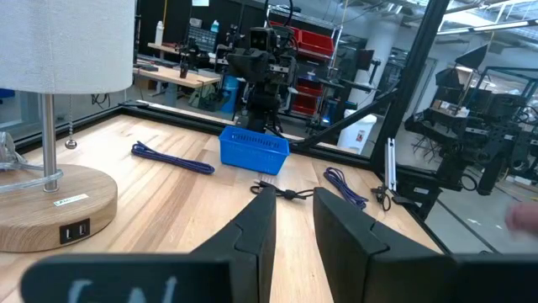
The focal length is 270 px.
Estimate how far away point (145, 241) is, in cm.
32.9
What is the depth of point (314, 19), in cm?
418.2
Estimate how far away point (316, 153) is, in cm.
77.9
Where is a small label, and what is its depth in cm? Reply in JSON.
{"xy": [81, 197], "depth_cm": 32.4}
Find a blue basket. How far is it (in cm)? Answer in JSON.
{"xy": [253, 151], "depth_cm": 56.6}
